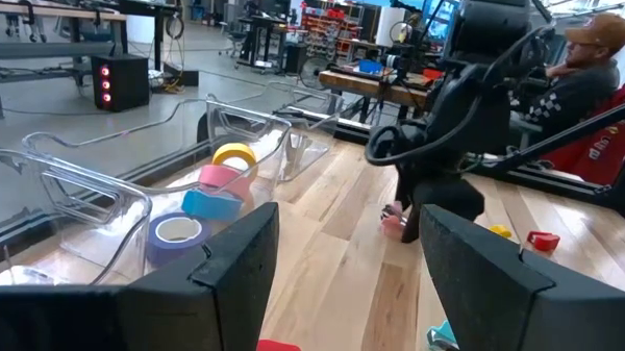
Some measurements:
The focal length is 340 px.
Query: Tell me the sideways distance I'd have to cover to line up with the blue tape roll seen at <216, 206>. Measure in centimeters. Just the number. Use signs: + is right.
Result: -12.5
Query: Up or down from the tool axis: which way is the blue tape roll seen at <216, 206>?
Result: down
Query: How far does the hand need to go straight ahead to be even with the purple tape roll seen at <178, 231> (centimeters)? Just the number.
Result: 19.4
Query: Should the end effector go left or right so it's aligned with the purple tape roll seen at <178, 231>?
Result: left
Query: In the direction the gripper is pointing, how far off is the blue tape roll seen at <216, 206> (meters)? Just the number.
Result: 0.232
